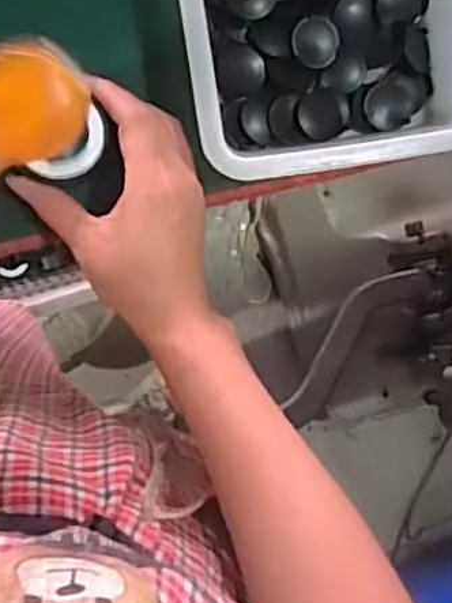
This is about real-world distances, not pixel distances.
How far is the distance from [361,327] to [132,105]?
34.68 inches

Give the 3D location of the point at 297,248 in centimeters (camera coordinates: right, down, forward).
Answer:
(12.1, -9.1, 127.9)

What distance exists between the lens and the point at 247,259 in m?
1.340

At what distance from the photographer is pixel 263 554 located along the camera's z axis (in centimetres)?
39.4

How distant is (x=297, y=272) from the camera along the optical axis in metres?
1.292

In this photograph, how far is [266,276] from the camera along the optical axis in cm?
133.9

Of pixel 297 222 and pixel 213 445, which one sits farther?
pixel 297 222

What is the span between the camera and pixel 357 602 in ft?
1.225

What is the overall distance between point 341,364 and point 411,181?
326 mm

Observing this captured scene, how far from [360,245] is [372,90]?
79.6 centimetres

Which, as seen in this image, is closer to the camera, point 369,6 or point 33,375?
point 369,6

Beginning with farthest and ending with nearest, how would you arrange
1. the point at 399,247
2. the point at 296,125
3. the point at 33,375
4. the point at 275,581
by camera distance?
1. the point at 399,247
2. the point at 33,375
3. the point at 296,125
4. the point at 275,581

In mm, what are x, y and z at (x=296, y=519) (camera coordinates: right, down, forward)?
(35, 106, 387)

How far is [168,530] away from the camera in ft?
1.391

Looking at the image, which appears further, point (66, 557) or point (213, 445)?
point (213, 445)

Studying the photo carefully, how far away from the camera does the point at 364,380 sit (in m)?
1.284

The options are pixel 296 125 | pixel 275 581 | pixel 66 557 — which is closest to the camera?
pixel 66 557

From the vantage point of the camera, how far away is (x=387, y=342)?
1255 millimetres

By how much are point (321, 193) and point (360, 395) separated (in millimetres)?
345

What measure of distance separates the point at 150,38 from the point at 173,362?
19.7 cm

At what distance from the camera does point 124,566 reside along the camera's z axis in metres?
0.277

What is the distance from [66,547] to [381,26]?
0.347m

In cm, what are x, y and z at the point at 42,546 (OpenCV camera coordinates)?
(-6.2, 8.2, 27.8)
